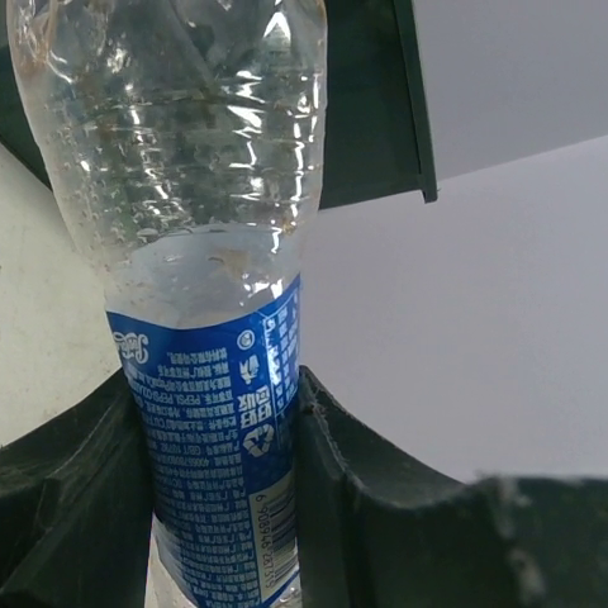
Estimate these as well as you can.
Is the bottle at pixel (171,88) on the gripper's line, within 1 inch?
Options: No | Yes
No
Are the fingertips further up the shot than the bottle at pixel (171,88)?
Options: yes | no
no
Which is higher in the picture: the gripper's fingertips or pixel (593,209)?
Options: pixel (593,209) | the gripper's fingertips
pixel (593,209)
